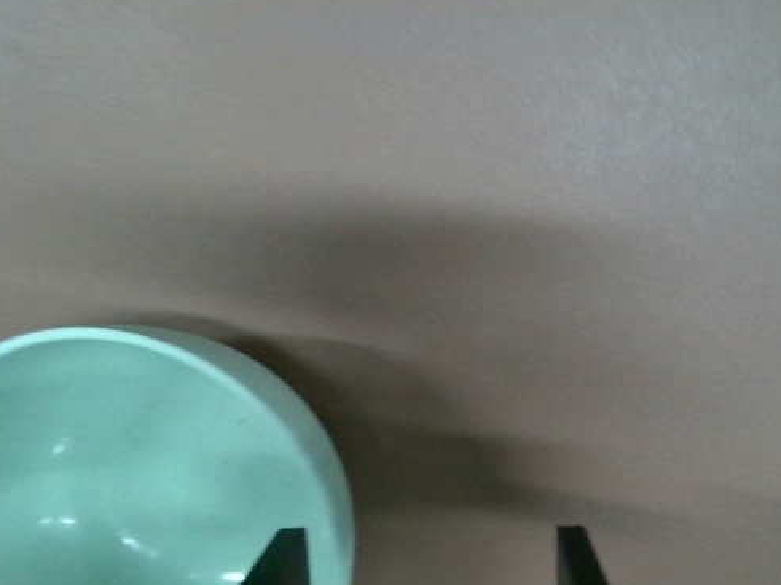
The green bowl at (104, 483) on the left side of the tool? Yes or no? Yes
